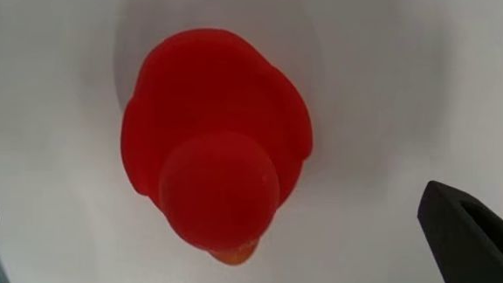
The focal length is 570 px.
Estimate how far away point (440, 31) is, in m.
0.14
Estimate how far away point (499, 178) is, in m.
0.15
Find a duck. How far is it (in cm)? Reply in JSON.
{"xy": [217, 141], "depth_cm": 12.2}
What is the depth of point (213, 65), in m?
0.13
